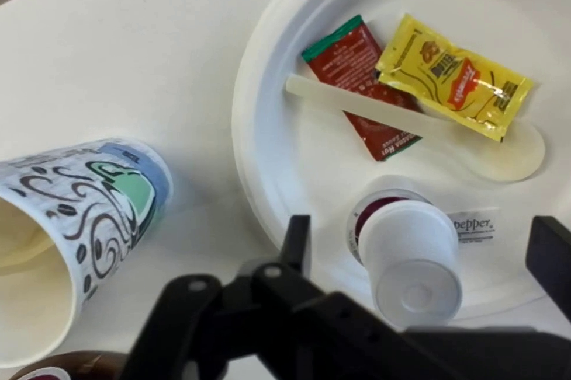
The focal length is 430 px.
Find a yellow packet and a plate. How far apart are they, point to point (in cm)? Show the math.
Yellow packet: pixel (461, 83), depth ≈ 22.8 cm
Plate: pixel (560, 24), depth ≈ 21.8 cm
Difference across the image ≈ 5.5 cm
Depth difference = 22.8 - 21.8 = 1.0 cm
Total distance = sqrt(difference across the image^2 + depth difference^2) = sqrt(5.5^2 + 1.0^2) = 5.6 cm
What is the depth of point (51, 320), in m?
0.186
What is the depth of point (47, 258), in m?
0.214
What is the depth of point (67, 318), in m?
0.180
